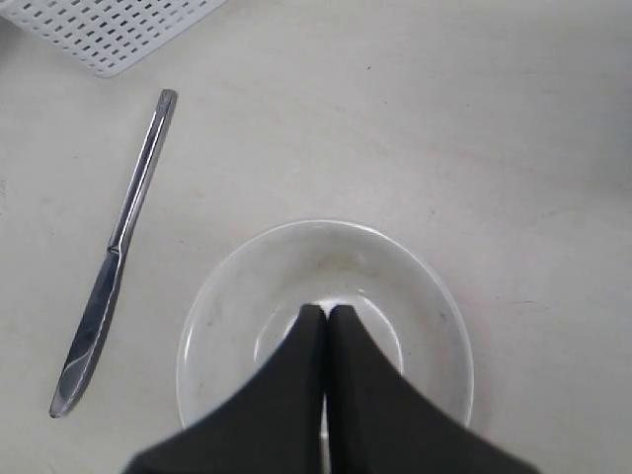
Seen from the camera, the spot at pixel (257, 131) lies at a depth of 30.9 centimetres.
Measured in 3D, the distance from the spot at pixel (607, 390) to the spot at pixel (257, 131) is 23.2 centimetres.
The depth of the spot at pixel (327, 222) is 22.5 centimetres.
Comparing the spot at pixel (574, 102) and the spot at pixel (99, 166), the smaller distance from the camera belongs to the spot at pixel (574, 102).
